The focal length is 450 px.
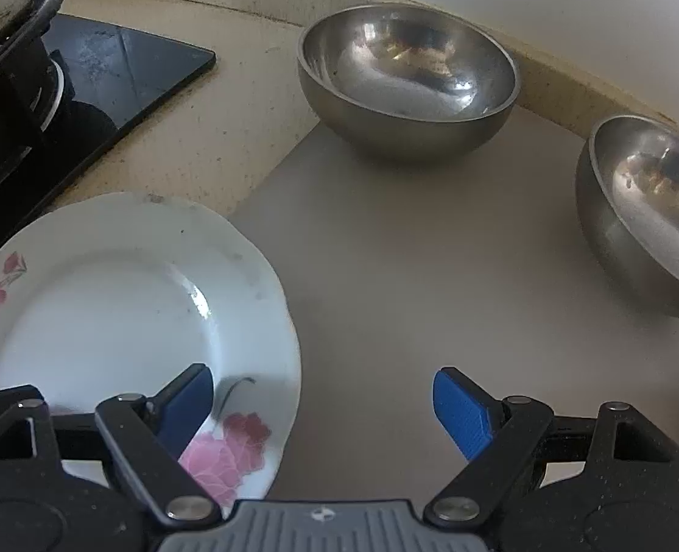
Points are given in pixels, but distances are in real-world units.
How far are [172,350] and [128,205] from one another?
76 millimetres

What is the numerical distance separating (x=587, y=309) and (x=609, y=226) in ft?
0.156

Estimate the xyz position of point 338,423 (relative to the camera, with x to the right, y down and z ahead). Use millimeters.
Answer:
(0, 56, 165)

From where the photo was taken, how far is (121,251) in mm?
188

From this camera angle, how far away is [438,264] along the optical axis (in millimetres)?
204

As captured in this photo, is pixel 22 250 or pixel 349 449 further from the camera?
pixel 22 250

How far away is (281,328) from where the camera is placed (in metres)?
0.164

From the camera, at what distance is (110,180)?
225 mm

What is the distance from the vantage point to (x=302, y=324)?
0.610ft

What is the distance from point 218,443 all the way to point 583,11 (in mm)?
296

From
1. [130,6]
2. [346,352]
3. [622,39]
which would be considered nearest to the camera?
[346,352]

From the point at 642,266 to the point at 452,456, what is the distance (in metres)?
0.110

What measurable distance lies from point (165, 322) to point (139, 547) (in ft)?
0.452

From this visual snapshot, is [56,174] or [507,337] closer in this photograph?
[507,337]

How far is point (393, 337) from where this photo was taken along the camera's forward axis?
0.607 feet

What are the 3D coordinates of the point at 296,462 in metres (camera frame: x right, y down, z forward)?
(-0.015, 0.069, 0.157)

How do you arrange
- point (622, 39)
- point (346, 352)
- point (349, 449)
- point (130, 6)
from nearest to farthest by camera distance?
point (349, 449) < point (346, 352) < point (622, 39) < point (130, 6)

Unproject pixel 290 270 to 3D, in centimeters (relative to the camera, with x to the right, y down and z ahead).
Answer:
(-2.1, -0.3, 19.9)

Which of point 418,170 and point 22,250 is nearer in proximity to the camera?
point 22,250

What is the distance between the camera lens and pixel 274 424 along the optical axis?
145mm

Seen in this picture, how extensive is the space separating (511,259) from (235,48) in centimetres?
23.7

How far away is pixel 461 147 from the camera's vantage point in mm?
203

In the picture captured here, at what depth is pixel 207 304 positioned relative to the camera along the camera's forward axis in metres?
0.176
